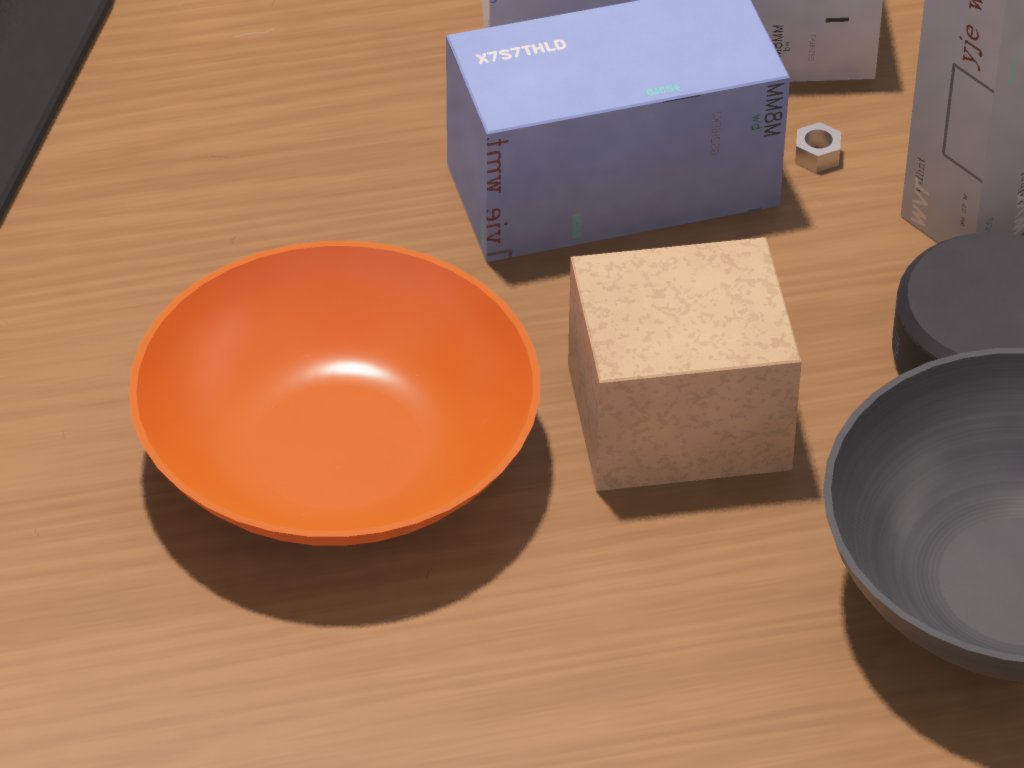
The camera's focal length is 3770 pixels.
<question>How far does the point at column 655, row 223 lie from the point of view of this shot?
(a) 96 centimeters (b) 162 centimeters</question>
<answer>(b)</answer>
<question>From this vantage point, how far off is the nut at column 818, row 139?
(a) 352 centimeters (b) 166 centimeters</question>
<answer>(b)</answer>
<question>Camera-to-box at column 614, row 122 range?
(a) 330 centimeters (b) 157 centimeters (c) 692 centimeters (d) 1450 centimeters</question>
<answer>(b)</answer>
